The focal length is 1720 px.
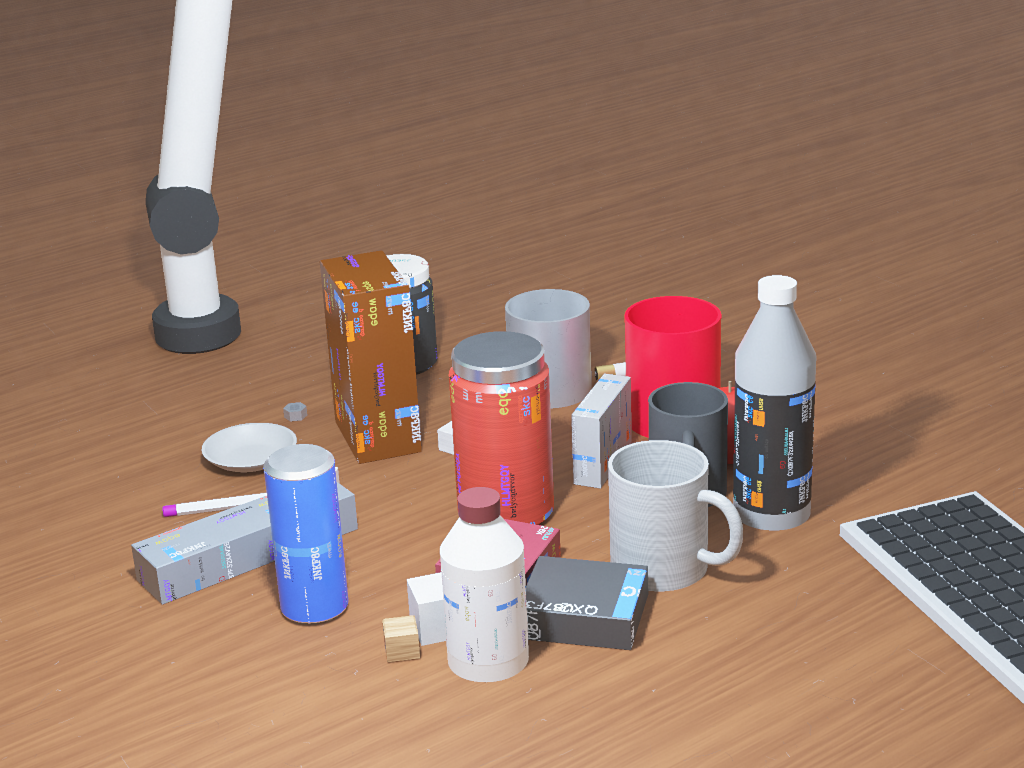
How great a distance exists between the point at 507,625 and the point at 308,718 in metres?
0.156

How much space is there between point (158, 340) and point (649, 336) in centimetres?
56.3

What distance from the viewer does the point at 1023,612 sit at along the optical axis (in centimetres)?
127.0

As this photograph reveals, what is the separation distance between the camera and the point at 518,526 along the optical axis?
4.575 feet

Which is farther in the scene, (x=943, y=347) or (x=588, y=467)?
(x=943, y=347)

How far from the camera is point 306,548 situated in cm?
129.3

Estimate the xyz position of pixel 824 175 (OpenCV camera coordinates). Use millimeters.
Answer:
(402, -269, 2213)

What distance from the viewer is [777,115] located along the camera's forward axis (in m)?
2.453

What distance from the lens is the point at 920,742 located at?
3.824ft

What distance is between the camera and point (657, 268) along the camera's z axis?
6.405 ft

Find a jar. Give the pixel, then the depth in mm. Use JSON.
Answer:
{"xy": [503, 422], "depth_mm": 1385}

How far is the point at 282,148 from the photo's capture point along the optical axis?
2.415 meters

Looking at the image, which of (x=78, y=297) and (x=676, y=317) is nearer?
(x=676, y=317)

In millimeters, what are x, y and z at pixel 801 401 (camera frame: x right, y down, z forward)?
(232, 14, 1377)

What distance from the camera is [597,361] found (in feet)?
5.694

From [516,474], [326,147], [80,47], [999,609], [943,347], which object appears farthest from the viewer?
[80,47]

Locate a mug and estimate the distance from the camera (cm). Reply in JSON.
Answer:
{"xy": [666, 513], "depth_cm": 131.8}

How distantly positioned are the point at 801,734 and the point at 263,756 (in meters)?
0.370

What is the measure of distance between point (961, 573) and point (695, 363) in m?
0.330
